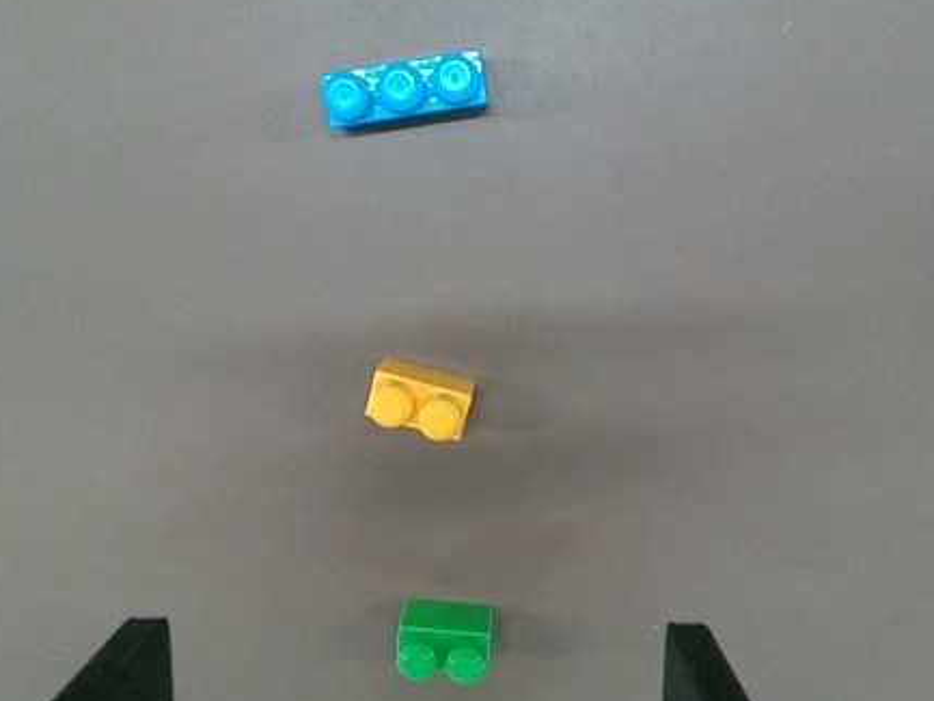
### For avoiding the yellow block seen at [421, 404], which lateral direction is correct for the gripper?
Right

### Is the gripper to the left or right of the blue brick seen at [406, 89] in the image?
Right

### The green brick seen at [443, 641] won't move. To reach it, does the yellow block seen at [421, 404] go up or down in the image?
Down

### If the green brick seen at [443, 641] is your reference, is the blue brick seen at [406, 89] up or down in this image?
Up

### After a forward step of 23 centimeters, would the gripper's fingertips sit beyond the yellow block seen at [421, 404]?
No

